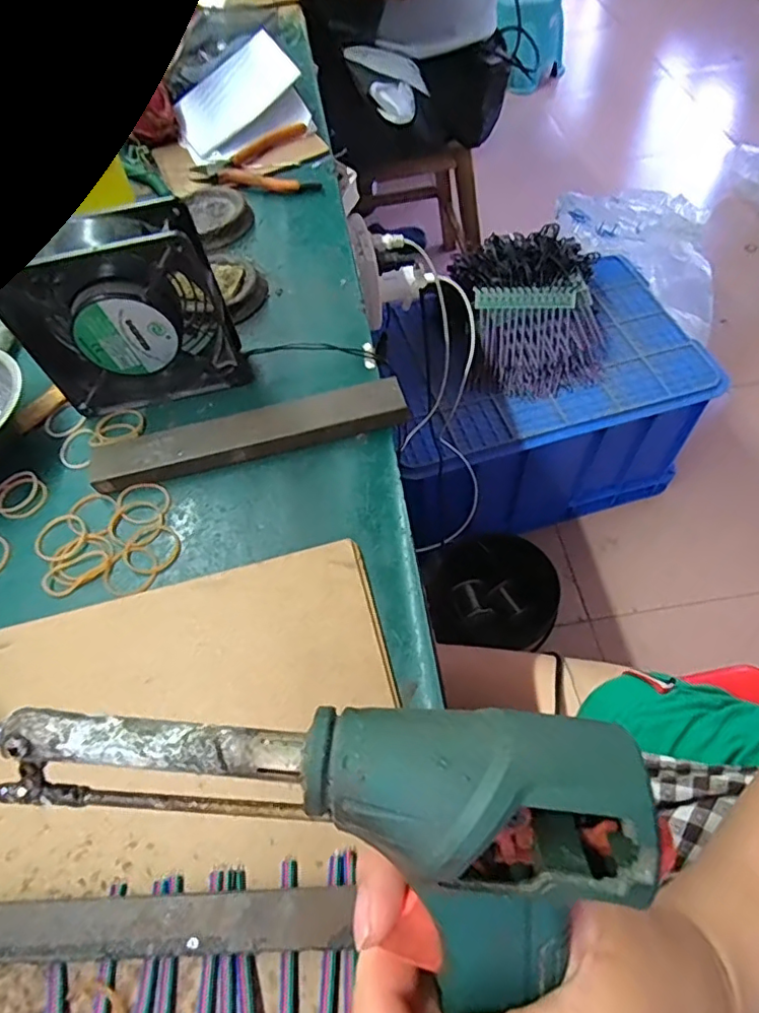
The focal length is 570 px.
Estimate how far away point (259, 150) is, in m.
0.542
